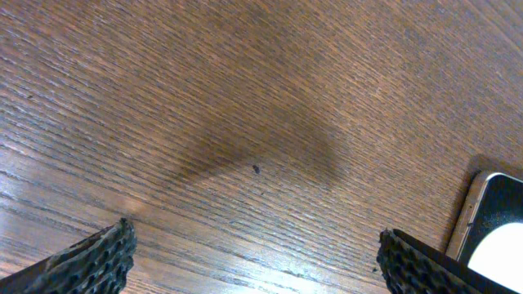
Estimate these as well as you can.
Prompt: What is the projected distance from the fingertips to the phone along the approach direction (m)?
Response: 0.027 m

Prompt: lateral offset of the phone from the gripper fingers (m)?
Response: right: 0.115 m

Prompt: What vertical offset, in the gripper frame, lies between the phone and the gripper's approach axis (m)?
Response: down: 0.031 m

